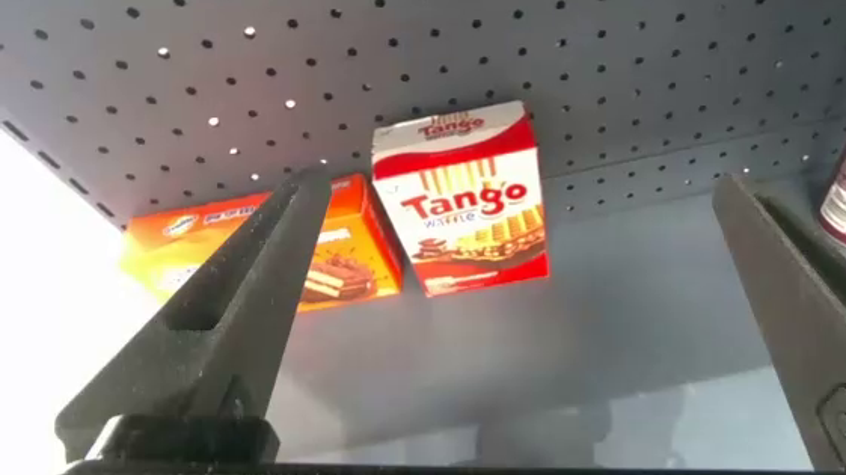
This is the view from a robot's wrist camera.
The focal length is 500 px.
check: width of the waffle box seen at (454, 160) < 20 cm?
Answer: Yes.
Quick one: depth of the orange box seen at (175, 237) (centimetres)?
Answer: 33.4
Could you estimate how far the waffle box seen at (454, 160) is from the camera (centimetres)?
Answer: 29.2
